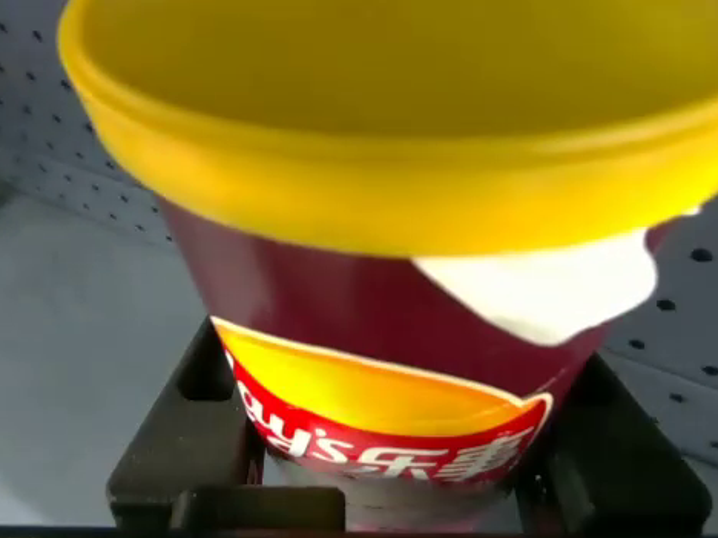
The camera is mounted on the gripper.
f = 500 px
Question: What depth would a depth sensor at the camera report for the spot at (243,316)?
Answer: approx. 56mm

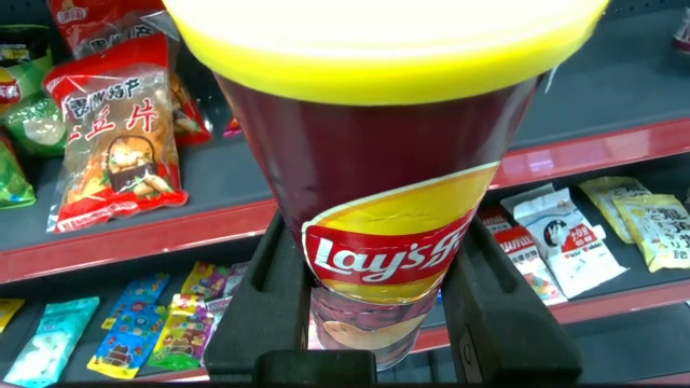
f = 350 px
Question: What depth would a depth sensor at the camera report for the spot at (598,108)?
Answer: approx. 409mm

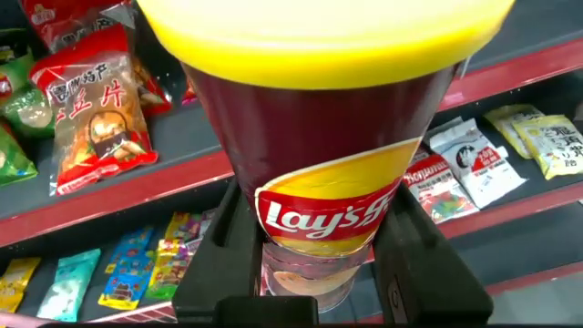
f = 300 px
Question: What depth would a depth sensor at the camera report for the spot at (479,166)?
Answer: approx. 724mm

